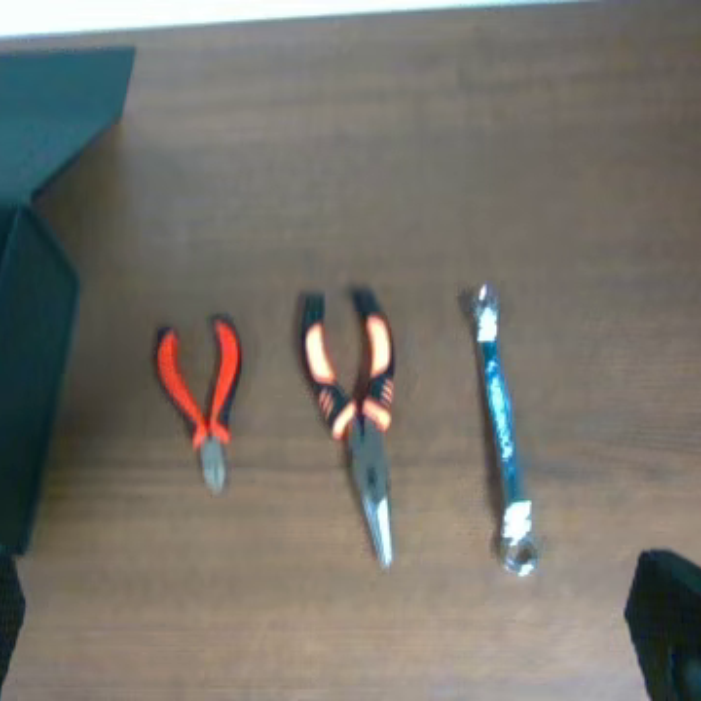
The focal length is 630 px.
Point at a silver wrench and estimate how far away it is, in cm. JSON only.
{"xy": [516, 544], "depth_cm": 33.3}
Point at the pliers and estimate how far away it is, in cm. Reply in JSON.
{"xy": [357, 415], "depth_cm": 35.9}
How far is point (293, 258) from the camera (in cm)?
42.7
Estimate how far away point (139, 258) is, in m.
0.433
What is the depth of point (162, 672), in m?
0.314
